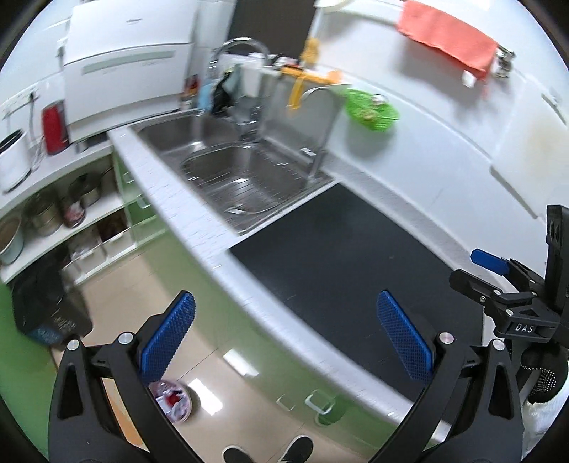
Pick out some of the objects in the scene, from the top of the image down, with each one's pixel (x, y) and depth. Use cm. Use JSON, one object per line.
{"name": "yellow cloth", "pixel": [332, 77], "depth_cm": 53.0}
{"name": "green plastic basket", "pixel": [360, 105], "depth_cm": 46.7}
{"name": "chrome faucet", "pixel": [248, 129], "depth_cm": 67.9}
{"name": "chrome faucet", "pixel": [316, 158], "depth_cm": 61.5}
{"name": "stainless steel sink", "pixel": [247, 184], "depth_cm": 77.2}
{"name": "black counter mat", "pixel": [329, 260], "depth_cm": 43.2}

